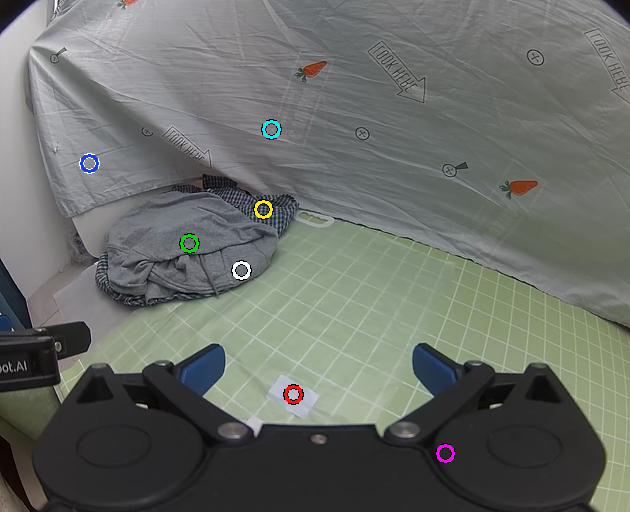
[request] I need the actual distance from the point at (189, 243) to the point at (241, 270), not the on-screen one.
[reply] approximately 10.5 centimetres
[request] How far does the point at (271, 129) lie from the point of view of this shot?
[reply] approximately 59.9 centimetres
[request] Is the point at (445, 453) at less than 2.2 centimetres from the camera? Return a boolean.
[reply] false
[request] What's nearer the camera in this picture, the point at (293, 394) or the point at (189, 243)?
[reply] the point at (293, 394)
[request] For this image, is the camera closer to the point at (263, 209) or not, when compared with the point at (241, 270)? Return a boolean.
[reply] false
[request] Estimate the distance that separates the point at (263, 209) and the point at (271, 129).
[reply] approximately 18.6 centimetres
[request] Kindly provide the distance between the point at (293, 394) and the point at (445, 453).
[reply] approximately 32.6 centimetres
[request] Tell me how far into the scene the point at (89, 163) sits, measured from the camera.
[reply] approximately 45.9 centimetres
